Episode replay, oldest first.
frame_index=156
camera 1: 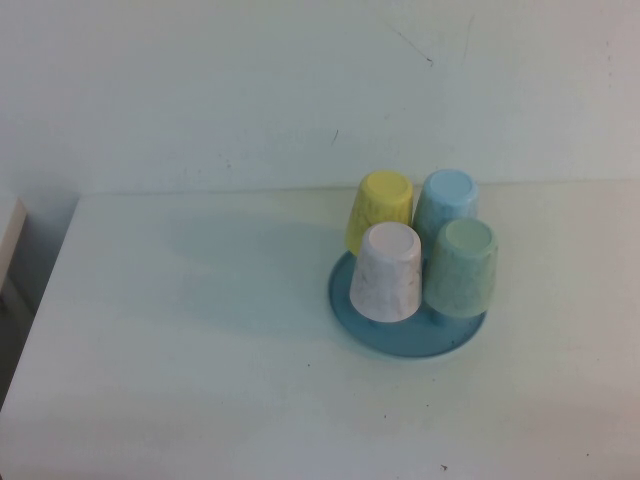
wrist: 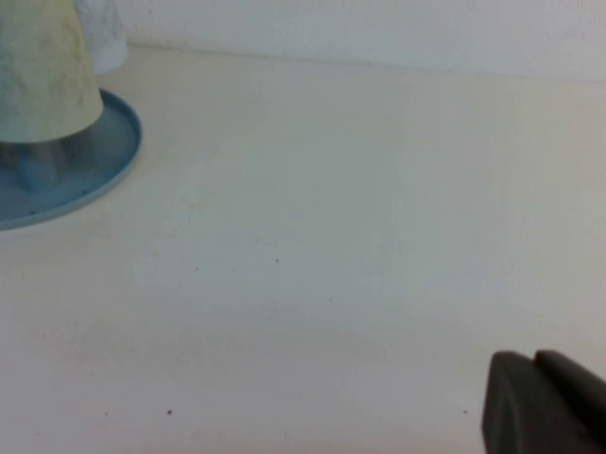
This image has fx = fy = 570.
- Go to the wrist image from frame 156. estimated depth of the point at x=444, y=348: 308 mm
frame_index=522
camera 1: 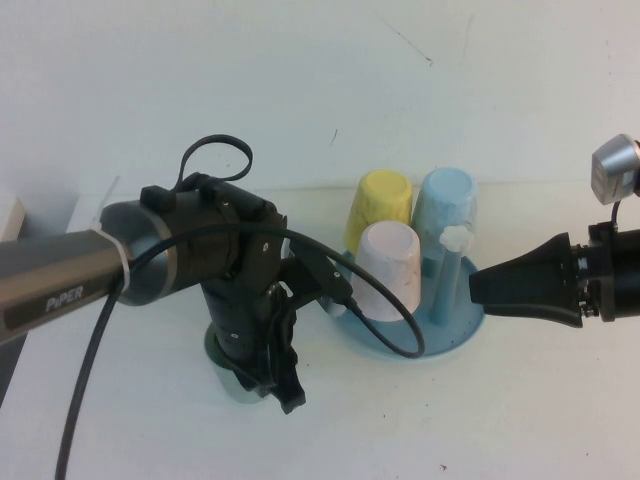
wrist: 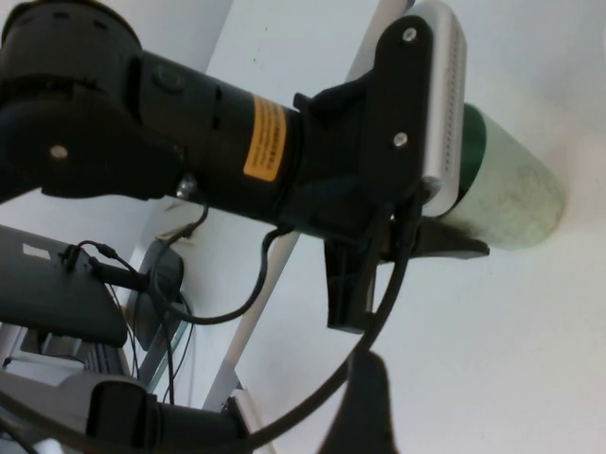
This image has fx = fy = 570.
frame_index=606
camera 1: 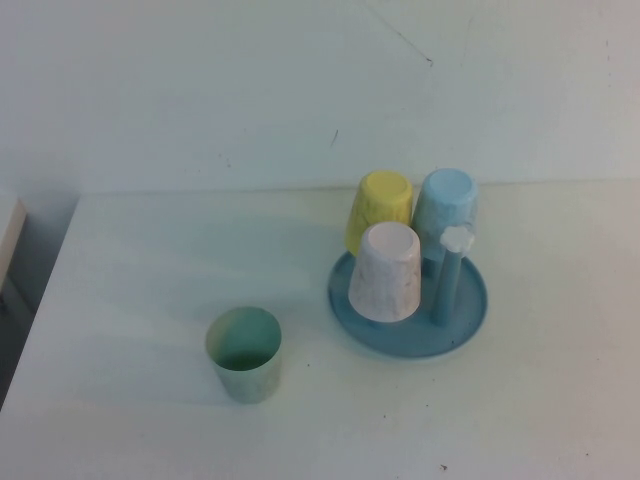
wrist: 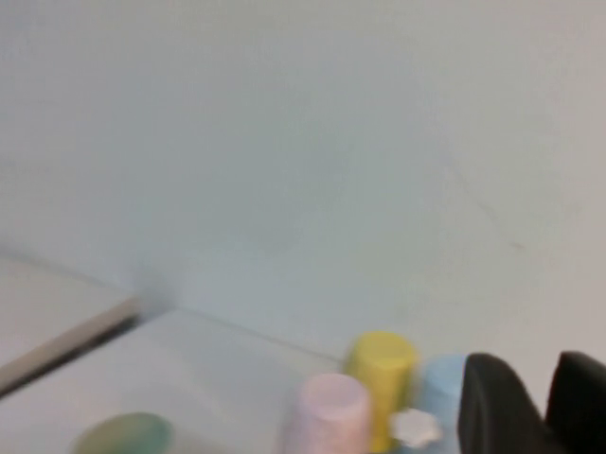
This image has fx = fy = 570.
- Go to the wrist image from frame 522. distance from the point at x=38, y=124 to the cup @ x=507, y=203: 252 mm
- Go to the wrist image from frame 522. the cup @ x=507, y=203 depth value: 339 mm
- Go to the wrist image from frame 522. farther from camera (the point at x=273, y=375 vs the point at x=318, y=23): The point at x=318, y=23
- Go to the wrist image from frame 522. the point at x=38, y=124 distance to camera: 211 mm
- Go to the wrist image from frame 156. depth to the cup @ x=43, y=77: 307 mm
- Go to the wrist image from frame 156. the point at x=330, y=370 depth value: 294 mm
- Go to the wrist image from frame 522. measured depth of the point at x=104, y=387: 537 mm
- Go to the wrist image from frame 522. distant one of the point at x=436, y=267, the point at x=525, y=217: The point at x=436, y=267
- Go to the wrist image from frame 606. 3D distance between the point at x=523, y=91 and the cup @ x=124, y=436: 451 mm
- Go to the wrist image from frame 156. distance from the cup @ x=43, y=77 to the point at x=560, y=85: 441 mm
